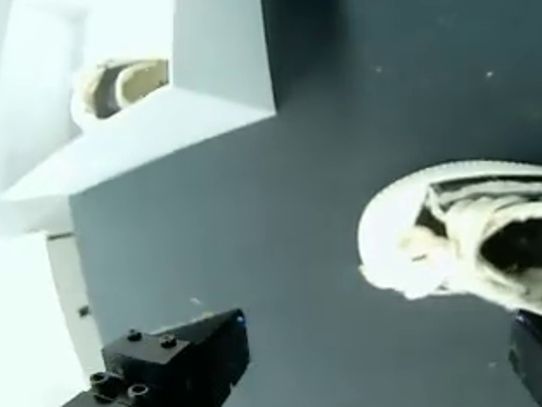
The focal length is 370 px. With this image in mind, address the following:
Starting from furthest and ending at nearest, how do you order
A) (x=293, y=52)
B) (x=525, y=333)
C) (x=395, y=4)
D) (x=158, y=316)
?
(x=158, y=316), (x=293, y=52), (x=395, y=4), (x=525, y=333)

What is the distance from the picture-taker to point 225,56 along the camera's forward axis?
272mm

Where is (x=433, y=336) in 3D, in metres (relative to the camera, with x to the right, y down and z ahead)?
(0.137, 0.121, 0.286)

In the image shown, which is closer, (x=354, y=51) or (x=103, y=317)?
(x=354, y=51)

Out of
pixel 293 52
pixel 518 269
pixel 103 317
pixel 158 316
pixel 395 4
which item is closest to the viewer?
pixel 518 269

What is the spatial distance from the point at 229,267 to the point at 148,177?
15.1cm

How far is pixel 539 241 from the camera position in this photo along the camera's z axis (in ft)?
0.61

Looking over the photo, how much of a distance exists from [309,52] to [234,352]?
288 mm

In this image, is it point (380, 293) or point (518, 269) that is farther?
point (380, 293)

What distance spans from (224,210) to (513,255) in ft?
0.89

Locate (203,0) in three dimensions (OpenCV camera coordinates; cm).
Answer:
(-6.1, -15.0, 24.7)

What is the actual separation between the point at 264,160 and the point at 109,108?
0.604 feet

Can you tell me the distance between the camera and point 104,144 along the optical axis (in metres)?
0.30

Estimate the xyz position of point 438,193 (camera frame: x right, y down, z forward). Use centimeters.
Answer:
(11.3, -0.7, 22.9)

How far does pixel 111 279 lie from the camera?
49.4cm

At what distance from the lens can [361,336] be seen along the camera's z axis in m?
0.32

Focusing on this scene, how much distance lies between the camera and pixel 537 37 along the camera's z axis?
0.724ft

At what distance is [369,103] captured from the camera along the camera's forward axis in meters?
0.30

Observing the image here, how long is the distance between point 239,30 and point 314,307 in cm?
26.1

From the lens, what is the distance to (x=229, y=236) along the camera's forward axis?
37.8 cm

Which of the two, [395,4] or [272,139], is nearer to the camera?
[395,4]

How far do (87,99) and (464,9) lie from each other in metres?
0.40

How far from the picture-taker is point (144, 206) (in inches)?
17.25
